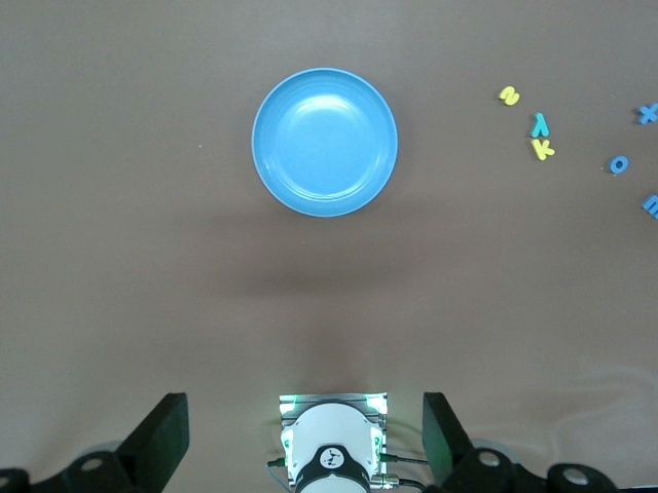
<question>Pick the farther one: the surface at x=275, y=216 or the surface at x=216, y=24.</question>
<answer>The surface at x=275, y=216</answer>
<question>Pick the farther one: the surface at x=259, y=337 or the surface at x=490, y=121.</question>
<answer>The surface at x=259, y=337</answer>
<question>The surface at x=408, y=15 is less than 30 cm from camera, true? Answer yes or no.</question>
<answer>No</answer>
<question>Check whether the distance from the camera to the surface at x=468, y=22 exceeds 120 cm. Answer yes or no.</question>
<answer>No</answer>
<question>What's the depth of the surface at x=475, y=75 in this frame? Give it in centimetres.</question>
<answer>53.5 cm</answer>
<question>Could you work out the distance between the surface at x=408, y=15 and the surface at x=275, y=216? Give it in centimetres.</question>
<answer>32.2 cm</answer>
